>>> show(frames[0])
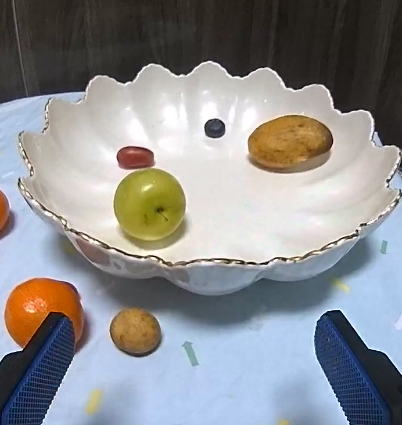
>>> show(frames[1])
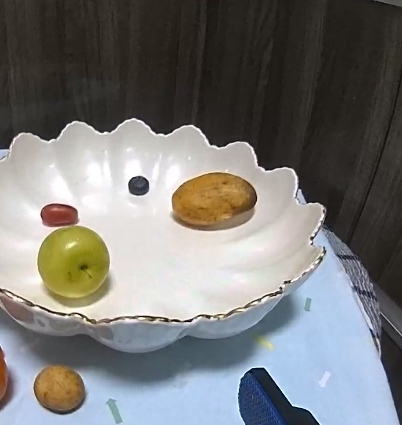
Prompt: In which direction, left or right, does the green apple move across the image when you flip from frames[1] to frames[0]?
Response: Right.

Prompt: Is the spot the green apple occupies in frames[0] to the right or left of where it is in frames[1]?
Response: Right.

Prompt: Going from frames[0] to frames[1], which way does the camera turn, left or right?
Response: Right.

